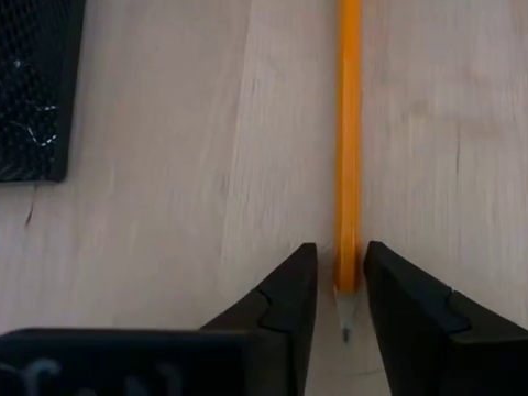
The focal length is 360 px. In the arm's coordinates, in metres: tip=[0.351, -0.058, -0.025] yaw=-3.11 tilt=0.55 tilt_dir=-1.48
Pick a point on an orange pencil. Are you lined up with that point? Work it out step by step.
Orange pencil: pixel (345, 221)
Spot straight below the gripper: (341, 264)
Offset right in the image ≈ 0.000 m
Offset up in the image ≈ 0.010 m
Image right, in the arm's axes = (cos(yaw), sin(yaw)) = (cos(-3.11), sin(-3.11)) = (-1.000, -0.032)
Image up, in the arm's axes = (-sin(yaw), cos(yaw)) = (0.032, -1.000)
Move = offset right * image right + offset up * image up = 0.000 * (-1.000, -0.032) + 0.010 * (0.032, -1.000) = (0.000, -0.010) m
Goal = tip + move = (0.351, -0.058) + (0.000, -0.010) = (0.351, -0.068) m
Distance to move = sqrt(0.000^2 + (-0.010)^2) = 0.010 m
Lined up (within 0.02 m)? 0.010 < 0.02, so yes
